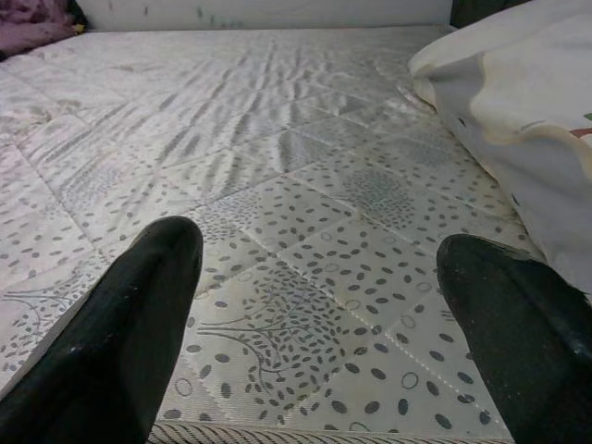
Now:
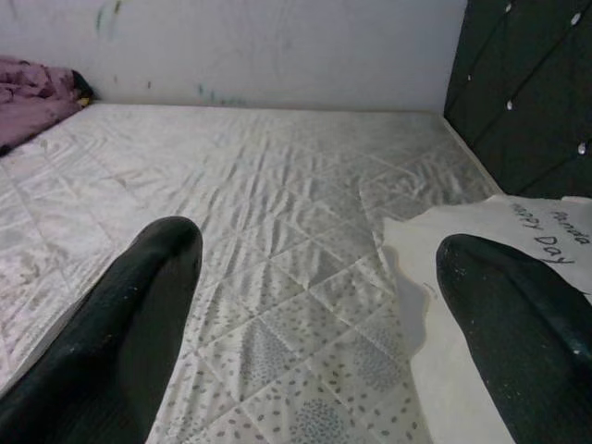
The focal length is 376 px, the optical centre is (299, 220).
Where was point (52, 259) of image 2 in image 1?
[63, 110]
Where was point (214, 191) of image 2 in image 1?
[226, 71]
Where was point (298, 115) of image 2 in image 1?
[302, 32]
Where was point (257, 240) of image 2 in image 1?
[279, 93]
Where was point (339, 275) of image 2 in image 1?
[369, 108]
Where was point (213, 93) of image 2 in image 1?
[213, 18]
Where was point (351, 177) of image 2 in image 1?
[366, 60]
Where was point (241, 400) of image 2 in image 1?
[286, 174]
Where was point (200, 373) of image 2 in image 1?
[237, 161]
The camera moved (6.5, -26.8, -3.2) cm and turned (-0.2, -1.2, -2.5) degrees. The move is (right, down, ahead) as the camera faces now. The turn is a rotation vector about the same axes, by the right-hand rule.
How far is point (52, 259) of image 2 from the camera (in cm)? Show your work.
Match in image 1: (63, 110)
Lens distortion: small
With the camera's turn undone = (63, 110) rotated by (0.2, 1.2, 2.5) degrees = (79, 100)
Parallax in y = 100 - 259 = -159 px
Pixels from centre = 100 - 220 = -120 px
Depth = (focal length * move down - pixels from centre * move ahead) / parallax = (376 * (-26.8) - (-120) * (-3.2)) / (-159) = (-10076.8 - 384) / (-159) = -10460.8 / (-159) = 65.8 cm
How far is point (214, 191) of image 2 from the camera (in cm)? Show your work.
Match in image 1: (226, 71)
Lens distortion: small
With the camera's turn undone = (226, 71) rotated by (0.2, 1.2, 2.5) degrees = (241, 67)
Parallax in y = 67 - 191 = -124 px
Pixels from centre = 67 - 220 = -153 px
Depth = (focal length * move down - pixels from centre * move ahead) / parallax = (376 * (-26.8) - (-153) * (-3.2)) / (-124) = (-10076.8 - 489.6) / (-124) = -10566.4 / (-124) = 85.2 cm
